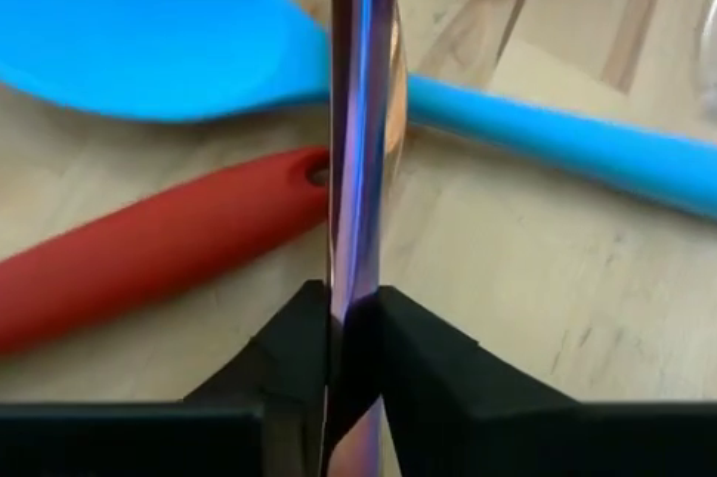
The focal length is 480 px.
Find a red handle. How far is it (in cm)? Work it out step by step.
Location: (80, 282)
Edge pixels: (57, 236), (94, 322)
Size in the image = √((94 − 57)² + (322 − 236)²) = 94 px
Physical size ≈ 2.1 cm
Depth = focal length × physical size / size in the image = 480 × 2.1 / 94 = 10.7 cm
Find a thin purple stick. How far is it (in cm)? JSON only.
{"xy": [359, 127], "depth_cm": 10.6}
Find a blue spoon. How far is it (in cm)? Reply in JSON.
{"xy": [124, 31], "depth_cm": 12.2}
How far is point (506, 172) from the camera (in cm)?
14.6
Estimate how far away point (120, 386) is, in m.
0.114
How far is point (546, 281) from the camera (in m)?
0.137
